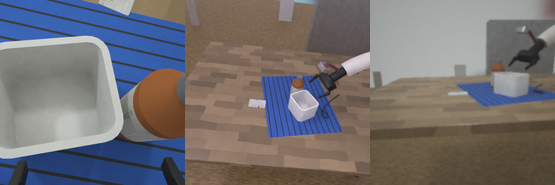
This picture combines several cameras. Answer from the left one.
| gripper advance needed to reach the bin | 12 cm |
| gripper advance needed to reach the bottle | 3 cm |
| the bin L-R distance from jaws | 5 cm left |
| the bottle offset from gripper (L/R) | 6 cm right |
